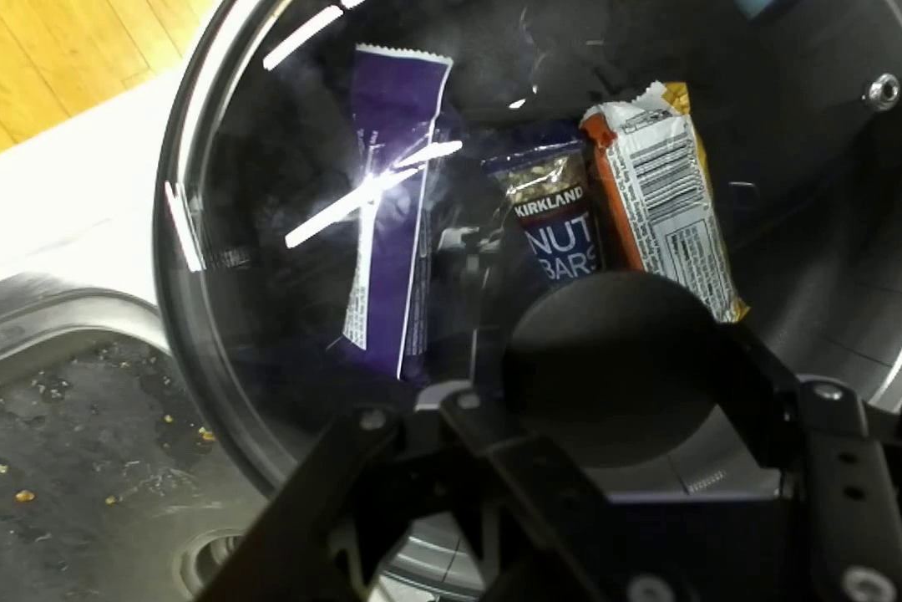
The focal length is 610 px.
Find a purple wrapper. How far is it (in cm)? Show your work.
Position in the image: (397, 76)
Endpoints: (376, 369), (403, 50)
Size in pixels = √((403 - 376)² + (369 - 50)²) = 320 px
Physical size ≈ 13.6 cm
Depth = focal length · physical size / size in pixels = 610 · 13.6 / 320 = 25.9 cm
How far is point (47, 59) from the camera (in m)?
1.186
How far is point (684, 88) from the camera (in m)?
0.243
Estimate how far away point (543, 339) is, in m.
0.155
